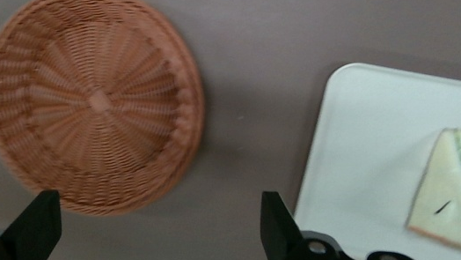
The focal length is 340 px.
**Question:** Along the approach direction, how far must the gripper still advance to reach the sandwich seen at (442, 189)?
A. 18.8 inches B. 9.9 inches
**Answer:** B

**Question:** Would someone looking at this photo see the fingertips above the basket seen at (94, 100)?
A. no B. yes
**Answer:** A

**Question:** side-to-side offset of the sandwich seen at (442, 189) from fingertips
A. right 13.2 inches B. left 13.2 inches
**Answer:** A

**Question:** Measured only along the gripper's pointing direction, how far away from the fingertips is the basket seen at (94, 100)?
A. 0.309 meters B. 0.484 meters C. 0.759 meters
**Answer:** A

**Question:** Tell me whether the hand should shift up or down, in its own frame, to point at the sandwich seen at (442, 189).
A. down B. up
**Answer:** A

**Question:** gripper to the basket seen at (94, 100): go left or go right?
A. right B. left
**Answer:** B

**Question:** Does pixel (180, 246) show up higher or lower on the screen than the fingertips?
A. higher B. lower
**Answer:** B

